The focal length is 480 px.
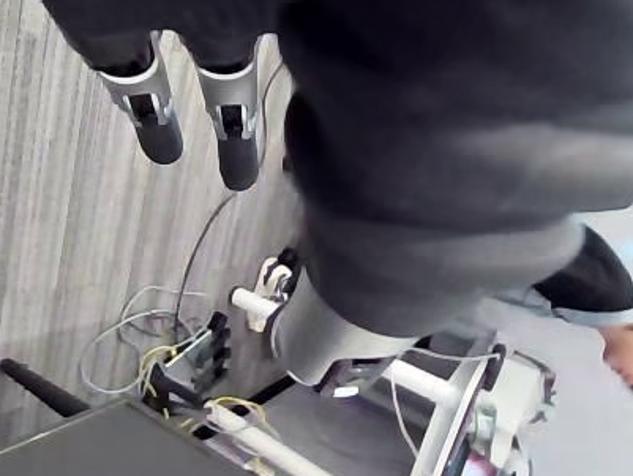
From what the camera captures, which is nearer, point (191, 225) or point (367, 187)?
point (367, 187)

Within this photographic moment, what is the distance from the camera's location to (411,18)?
0.052 m

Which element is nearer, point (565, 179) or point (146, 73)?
point (565, 179)

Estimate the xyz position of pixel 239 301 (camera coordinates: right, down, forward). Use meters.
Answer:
(-0.227, 0.185, 1.395)

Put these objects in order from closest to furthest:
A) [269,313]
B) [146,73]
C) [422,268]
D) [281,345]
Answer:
[422,268] → [281,345] → [146,73] → [269,313]

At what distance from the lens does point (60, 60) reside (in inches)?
29.19

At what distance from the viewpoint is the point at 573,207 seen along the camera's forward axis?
0.069 meters

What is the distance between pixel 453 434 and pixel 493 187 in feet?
3.971

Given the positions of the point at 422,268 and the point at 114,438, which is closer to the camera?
the point at 422,268

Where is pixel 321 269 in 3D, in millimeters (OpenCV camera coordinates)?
(1, 6, 84)

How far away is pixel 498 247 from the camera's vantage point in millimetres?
73

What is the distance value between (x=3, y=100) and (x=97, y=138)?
0.170m

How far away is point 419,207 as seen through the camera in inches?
2.61

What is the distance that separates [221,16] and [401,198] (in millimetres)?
44

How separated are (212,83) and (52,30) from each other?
0.745m

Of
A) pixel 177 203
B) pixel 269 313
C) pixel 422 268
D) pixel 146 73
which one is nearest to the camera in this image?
pixel 422 268

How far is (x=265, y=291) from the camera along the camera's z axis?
59.14 inches

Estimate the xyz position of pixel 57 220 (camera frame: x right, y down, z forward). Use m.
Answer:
(-0.452, -0.030, 0.820)

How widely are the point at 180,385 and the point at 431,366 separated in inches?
25.77

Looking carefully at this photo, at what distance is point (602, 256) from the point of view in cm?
121.3

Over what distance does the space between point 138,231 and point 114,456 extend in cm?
49.7

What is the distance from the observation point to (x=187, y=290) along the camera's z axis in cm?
120.8

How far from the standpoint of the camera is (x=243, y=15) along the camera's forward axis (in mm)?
78
